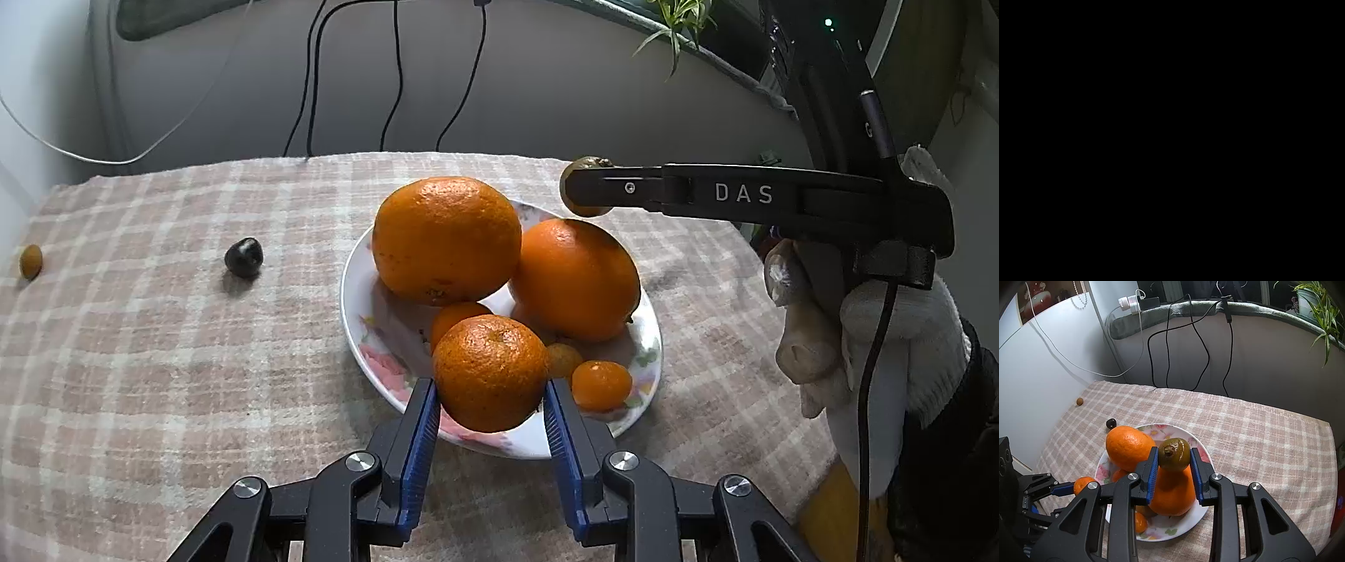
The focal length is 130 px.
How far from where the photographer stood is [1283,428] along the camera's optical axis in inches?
7.49

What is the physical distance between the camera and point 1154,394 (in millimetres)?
323

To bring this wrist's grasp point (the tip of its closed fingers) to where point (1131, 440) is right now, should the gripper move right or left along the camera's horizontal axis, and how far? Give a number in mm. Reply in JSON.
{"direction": "left", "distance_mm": 50}

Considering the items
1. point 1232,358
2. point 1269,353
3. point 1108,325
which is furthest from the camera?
point 1108,325

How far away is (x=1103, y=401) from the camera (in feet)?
1.170

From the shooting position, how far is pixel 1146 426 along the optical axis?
0.724ft

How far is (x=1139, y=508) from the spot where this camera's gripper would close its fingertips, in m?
0.090

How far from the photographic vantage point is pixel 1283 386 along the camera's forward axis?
0.931 feet

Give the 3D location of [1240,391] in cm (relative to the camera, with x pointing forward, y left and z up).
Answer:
(38.3, -21.5, 8.4)

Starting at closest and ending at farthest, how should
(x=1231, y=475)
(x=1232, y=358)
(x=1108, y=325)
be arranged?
(x=1231, y=475) < (x=1232, y=358) < (x=1108, y=325)

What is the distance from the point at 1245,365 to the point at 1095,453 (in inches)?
17.07

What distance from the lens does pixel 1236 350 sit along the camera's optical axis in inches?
11.66

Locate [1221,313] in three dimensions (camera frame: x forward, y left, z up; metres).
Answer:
(0.235, -0.118, 0.254)

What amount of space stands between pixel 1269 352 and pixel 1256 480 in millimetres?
304

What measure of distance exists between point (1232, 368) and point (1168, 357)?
0.207m

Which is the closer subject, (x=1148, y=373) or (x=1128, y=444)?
(x=1128, y=444)

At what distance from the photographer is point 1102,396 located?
0.378 metres

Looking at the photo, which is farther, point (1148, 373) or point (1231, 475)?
point (1148, 373)

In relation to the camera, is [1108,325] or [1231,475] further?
[1108,325]

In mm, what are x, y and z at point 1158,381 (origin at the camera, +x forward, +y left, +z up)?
(523, 58, 144)

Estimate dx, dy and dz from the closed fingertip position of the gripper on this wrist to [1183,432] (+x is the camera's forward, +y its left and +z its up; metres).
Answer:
(0.069, -0.014, 0.015)

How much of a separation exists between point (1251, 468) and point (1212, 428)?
0.323ft

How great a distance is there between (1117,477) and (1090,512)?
12.6 centimetres

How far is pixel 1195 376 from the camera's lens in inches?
16.73

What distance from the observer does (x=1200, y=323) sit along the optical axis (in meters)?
0.282

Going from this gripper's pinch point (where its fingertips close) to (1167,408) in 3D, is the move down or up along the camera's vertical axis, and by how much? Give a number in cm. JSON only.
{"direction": "up", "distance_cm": 5.7}

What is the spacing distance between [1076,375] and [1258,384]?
2.081 feet
